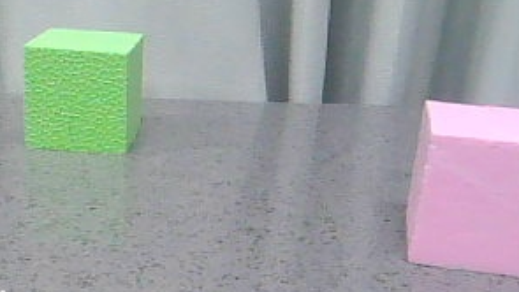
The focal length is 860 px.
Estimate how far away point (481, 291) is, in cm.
35.9
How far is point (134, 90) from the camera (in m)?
0.517
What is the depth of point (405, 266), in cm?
37.8
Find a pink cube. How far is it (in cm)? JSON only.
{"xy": [500, 175], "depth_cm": 35.7}
